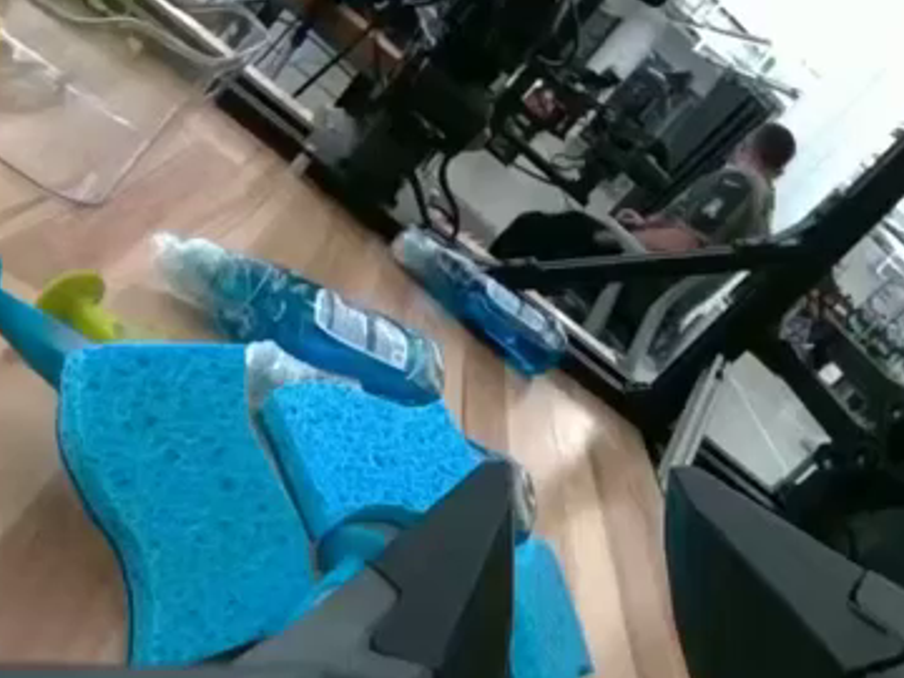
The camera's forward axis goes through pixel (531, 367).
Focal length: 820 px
Estimate the camera-relative 3D coordinates of the blue sponge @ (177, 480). Units: mm. Axes: x right, y down, z forward. -114, 37, 261
